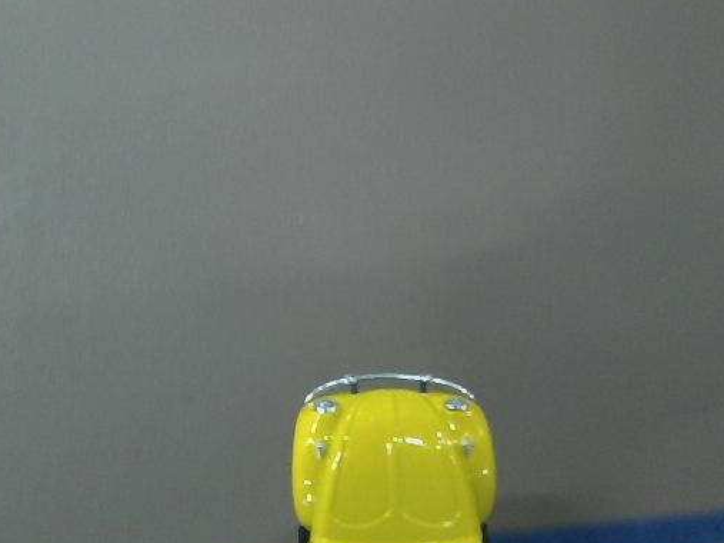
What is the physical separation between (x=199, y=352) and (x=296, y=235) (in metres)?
0.055

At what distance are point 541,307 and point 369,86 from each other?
111 mm

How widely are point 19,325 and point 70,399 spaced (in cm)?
3.6

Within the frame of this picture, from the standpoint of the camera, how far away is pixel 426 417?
5.62 inches

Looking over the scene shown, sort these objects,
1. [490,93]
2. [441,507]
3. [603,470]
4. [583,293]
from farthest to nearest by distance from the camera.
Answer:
1. [490,93]
2. [583,293]
3. [603,470]
4. [441,507]

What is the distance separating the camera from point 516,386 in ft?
0.713

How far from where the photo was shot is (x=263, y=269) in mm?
241

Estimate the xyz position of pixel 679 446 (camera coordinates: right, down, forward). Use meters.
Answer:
(0.098, 0.054, 0.207)

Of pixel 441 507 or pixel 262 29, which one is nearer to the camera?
pixel 441 507

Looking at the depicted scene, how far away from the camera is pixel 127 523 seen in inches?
8.30

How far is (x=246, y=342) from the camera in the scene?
0.230 metres

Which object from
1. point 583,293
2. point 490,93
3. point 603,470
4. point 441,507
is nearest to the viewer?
point 441,507

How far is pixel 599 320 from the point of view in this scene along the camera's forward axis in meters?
0.223

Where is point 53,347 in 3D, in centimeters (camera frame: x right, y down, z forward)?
(-11.0, 2.7, 23.4)

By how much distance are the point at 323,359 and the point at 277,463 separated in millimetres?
37

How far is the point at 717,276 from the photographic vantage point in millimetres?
226

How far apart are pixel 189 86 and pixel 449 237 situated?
0.125 m

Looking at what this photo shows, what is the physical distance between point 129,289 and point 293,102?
97mm

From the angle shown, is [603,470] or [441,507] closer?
[441,507]

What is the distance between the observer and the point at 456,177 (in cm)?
24.8

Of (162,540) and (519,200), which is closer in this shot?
(162,540)

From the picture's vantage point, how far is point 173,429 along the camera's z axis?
22.0cm

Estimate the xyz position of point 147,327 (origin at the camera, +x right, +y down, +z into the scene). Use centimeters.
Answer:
(-7.6, 2.0, 23.5)
